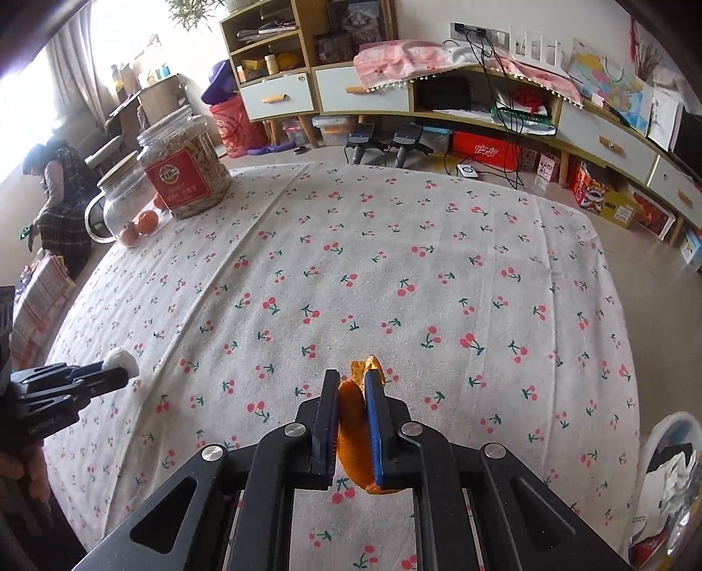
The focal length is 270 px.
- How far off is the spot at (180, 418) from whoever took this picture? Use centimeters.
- 16.6 cm
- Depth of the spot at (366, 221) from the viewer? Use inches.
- 10.0 in
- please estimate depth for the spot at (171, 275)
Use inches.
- 9.9 in
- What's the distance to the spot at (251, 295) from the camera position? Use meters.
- 0.223 m
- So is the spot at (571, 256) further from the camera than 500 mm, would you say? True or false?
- False
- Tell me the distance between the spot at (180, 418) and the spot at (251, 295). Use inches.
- 4.8 in
